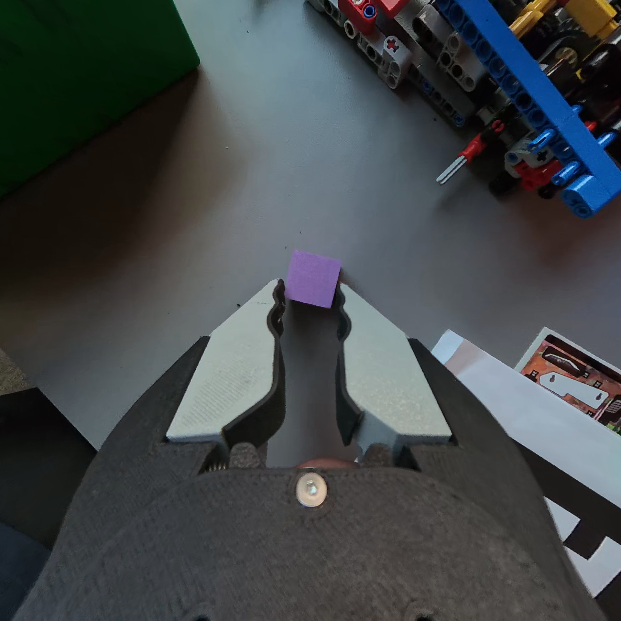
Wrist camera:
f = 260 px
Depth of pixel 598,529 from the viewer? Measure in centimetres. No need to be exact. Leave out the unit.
16
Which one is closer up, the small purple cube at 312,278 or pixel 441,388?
pixel 441,388
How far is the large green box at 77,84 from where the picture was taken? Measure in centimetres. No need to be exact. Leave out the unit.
12
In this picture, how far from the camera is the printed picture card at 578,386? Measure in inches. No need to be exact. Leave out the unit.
6
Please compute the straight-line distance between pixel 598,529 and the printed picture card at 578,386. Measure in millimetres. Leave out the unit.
89
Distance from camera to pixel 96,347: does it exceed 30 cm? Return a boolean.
false
